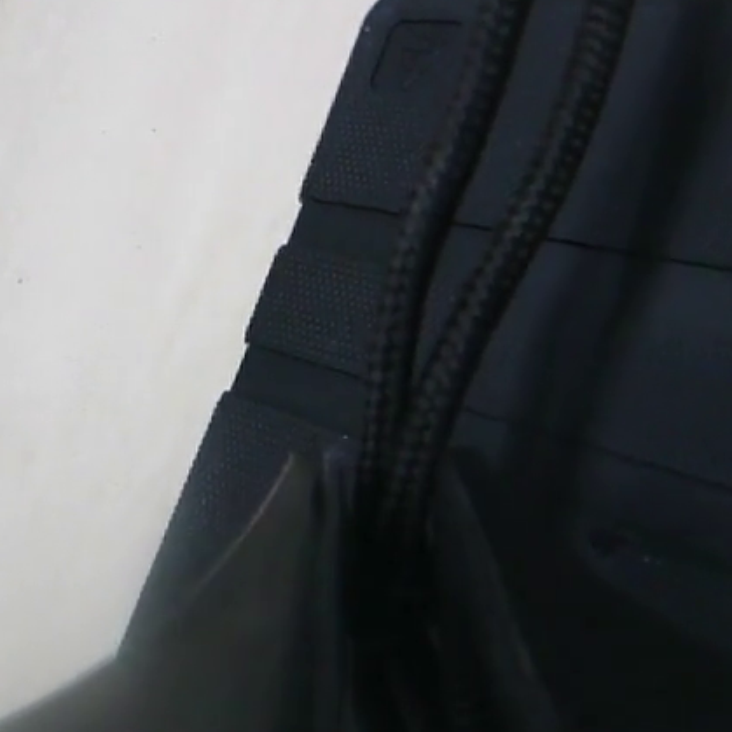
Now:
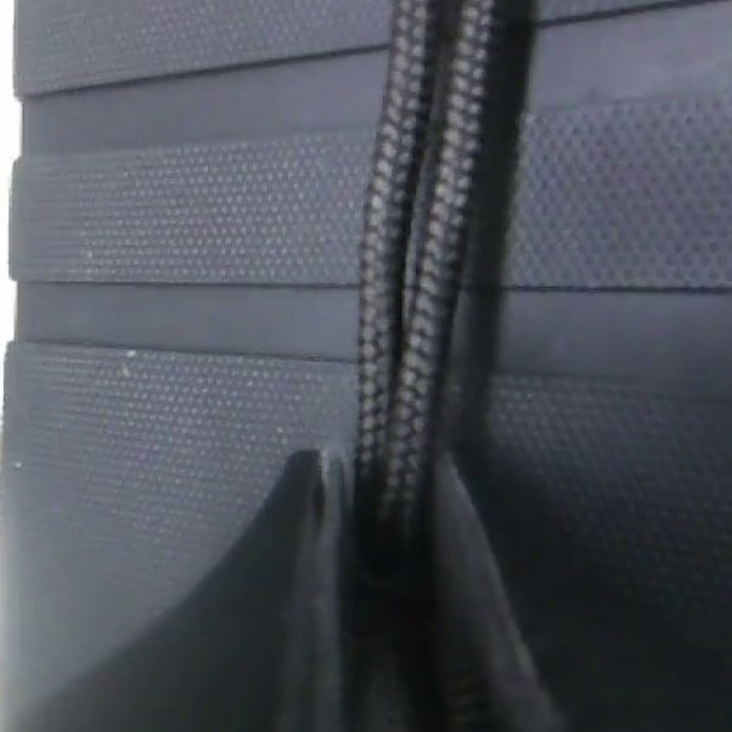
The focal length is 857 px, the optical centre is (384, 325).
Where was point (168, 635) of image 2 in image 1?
on the gripper
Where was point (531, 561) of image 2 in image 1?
on the gripper
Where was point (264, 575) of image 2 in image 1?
on the gripper
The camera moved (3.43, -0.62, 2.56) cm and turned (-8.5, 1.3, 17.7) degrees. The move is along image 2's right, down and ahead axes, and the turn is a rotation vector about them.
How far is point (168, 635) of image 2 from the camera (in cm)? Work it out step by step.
In image 1: it moves with the camera, so can't triangulate
Estimated depth ≈ 7.2 cm
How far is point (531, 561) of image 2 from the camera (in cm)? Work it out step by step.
In image 1: it moves with the camera, so can't triangulate
Estimated depth ≈ 8.4 cm
